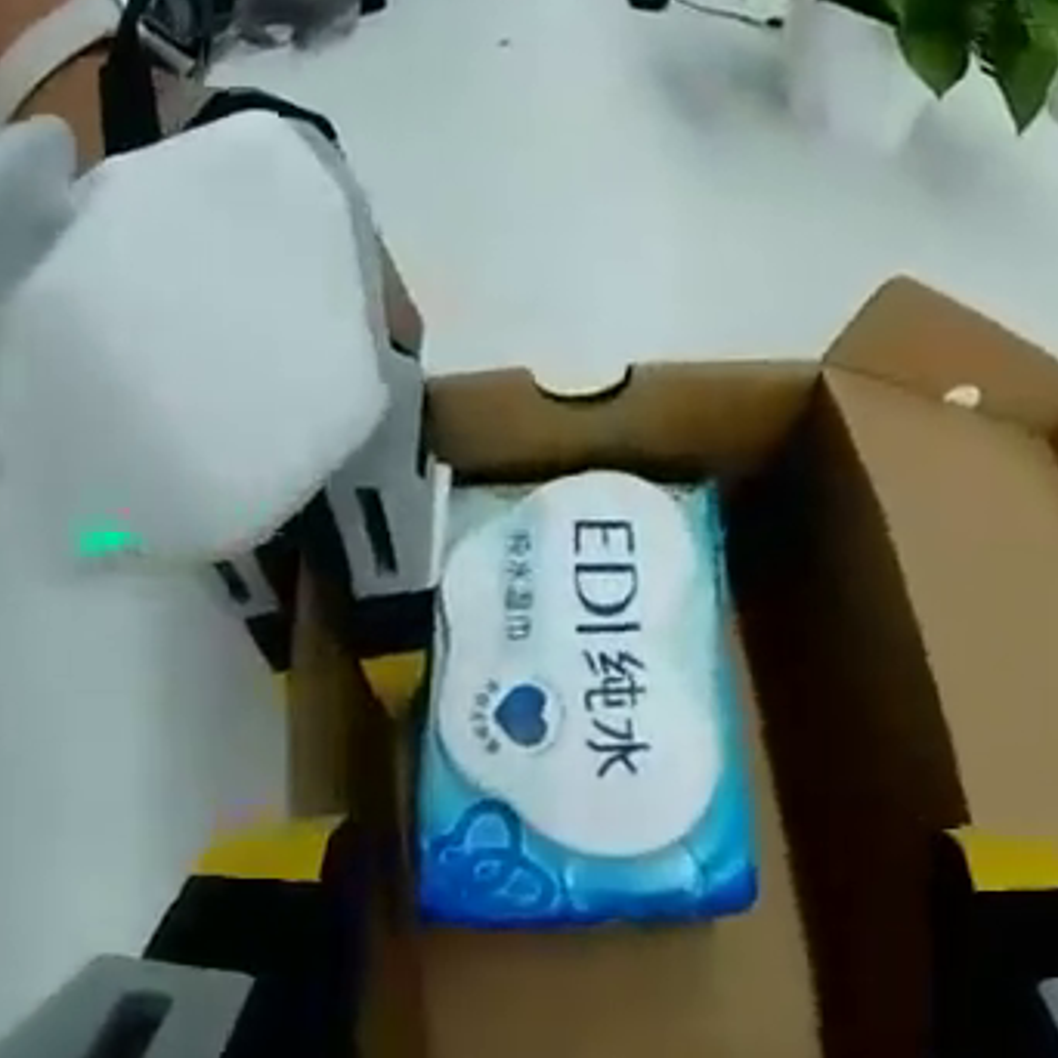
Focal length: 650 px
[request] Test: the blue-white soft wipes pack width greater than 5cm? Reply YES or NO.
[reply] YES
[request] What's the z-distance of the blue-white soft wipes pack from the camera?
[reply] Around 15.7cm
